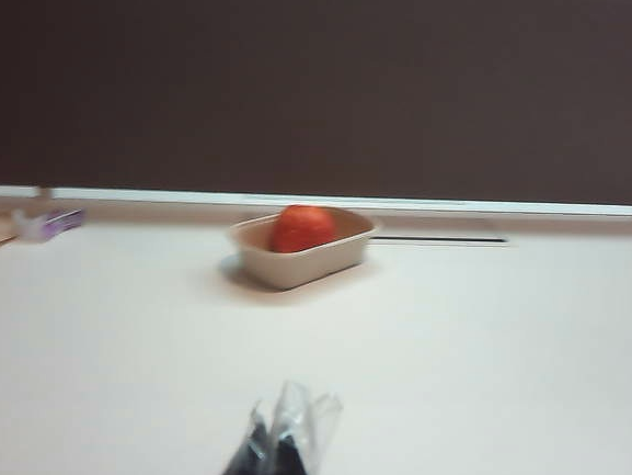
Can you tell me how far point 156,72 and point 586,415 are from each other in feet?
2.135

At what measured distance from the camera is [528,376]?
0.422 metres

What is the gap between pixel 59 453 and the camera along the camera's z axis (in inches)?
12.51

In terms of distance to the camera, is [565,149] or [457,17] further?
[565,149]

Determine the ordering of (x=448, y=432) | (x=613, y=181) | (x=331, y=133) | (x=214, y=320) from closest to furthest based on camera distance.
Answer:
(x=448, y=432) < (x=214, y=320) < (x=331, y=133) < (x=613, y=181)

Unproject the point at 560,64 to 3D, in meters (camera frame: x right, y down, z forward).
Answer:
(0.359, -0.254, 0.737)

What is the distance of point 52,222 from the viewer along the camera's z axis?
64.8cm

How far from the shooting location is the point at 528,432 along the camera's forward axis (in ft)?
1.180

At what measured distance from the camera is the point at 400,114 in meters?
0.751

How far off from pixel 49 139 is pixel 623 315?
0.780m

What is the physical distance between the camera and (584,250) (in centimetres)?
70.5

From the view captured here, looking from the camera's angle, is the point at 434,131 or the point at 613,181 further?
the point at 613,181

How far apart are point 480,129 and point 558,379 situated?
454mm

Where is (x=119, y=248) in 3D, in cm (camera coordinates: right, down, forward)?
(-24.5, 1.4, 62.4)

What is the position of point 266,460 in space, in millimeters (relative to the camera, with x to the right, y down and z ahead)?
(-32, 143, 318)

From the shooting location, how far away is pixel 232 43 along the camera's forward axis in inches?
27.28

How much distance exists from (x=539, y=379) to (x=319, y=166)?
1.524 ft

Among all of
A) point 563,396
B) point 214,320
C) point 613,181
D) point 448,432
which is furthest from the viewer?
point 613,181

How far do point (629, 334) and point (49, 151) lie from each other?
78.0cm

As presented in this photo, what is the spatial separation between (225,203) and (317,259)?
311mm

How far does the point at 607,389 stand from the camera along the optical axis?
412 mm

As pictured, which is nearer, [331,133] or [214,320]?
[214,320]

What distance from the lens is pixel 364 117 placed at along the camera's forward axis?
749 millimetres
